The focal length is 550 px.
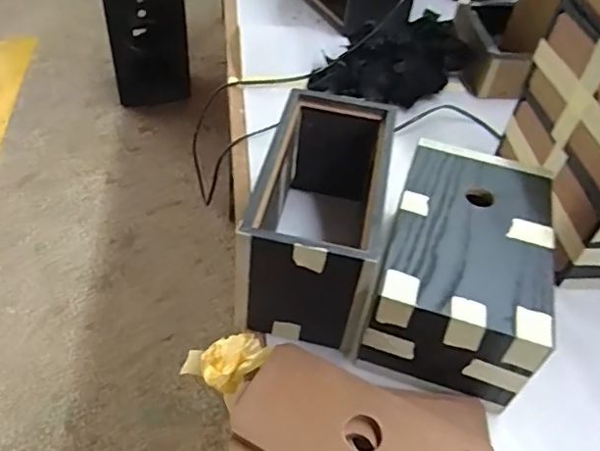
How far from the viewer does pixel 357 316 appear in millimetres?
473

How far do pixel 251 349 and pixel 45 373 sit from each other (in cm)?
96.2

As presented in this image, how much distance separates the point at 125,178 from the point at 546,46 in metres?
1.307

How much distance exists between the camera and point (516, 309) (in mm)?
432

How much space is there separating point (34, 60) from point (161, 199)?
944 mm

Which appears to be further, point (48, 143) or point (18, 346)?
point (48, 143)

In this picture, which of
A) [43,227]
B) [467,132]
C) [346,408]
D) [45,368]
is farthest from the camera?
[43,227]

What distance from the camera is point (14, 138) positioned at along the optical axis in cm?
176.3

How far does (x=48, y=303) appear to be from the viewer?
134.5cm

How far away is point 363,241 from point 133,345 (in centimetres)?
99.5

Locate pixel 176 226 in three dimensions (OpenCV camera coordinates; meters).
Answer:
(-0.349, 0.004, 1.553)

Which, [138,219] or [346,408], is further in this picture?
[138,219]

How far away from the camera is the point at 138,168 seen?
1.692 meters

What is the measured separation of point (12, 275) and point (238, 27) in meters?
0.942

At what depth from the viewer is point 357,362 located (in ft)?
1.667

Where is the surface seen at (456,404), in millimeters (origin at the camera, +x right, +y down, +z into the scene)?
(129, 148, 464)

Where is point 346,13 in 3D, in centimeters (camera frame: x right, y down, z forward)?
(7.6, -34.4, 90.3)

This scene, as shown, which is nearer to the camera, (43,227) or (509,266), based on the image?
(509,266)

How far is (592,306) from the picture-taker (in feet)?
1.914

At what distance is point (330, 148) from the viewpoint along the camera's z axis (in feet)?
2.007

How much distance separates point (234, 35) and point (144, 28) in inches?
44.74

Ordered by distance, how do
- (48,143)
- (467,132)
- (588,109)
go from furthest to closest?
(48,143)
(467,132)
(588,109)

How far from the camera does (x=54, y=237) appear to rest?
1.500 metres
